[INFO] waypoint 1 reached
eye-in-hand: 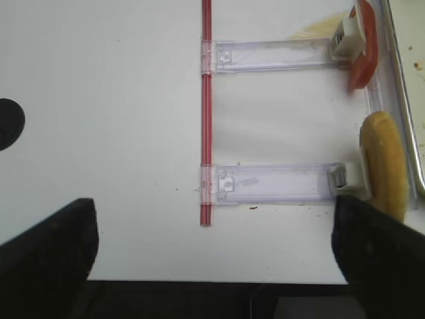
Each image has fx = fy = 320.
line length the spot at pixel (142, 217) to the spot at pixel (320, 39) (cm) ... 25.8
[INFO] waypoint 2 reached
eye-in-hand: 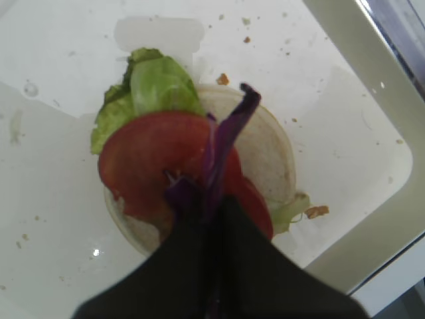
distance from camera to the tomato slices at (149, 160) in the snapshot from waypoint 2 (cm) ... 13.1
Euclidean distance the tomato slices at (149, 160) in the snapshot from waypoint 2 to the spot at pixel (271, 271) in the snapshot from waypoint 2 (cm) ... 7.6
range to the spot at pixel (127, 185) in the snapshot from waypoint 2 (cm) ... 13.5
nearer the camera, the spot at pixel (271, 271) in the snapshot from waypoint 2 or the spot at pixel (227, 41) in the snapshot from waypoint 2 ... spot at pixel (271, 271) in the snapshot from waypoint 2
